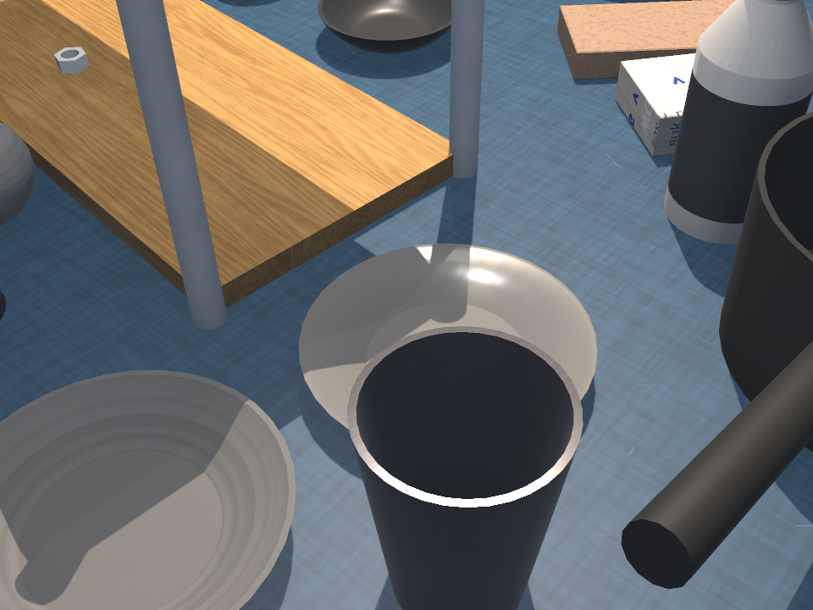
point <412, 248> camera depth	511 millimeters
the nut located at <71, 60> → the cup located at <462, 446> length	436 millimeters
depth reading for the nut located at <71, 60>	651 millimeters
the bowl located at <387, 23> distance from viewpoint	730 millimeters
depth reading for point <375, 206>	551 millimeters
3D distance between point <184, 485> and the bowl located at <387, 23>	440 millimeters
